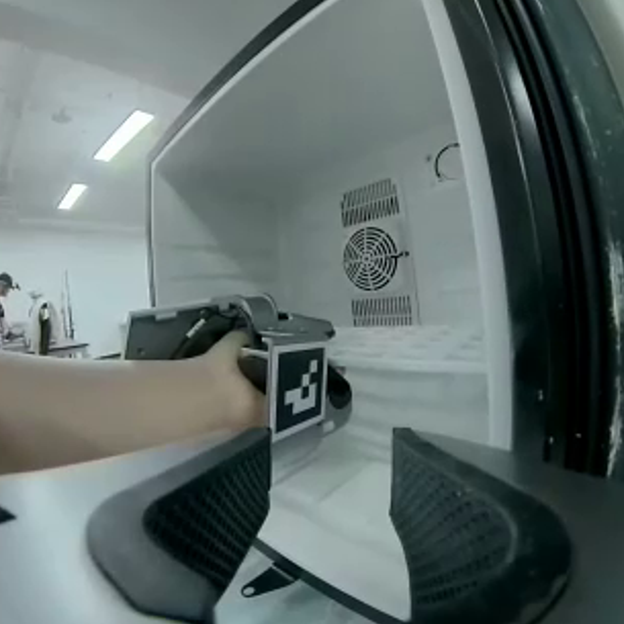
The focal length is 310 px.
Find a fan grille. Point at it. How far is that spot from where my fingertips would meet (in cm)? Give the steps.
Where the fingertips would meet: pixel (312, 422), depth ~ 10.7 cm
Fan grille: pixel (373, 256), depth ~ 37.7 cm
Ahead = object depth - fingertip depth = 37.7 - 10.7 = 27.0 cm
Right of the fingertips ~ 5.9 cm
Down from the fingertips ~ -7.9 cm
Straight-line distance = sqrt(ahead**2 + right**2 + down**2) = sqrt(27.0**2 + 5.9**2 + (-7.9)**2) = 28.7 cm
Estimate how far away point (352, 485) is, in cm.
28.6
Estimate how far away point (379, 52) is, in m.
0.192
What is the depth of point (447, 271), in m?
0.318
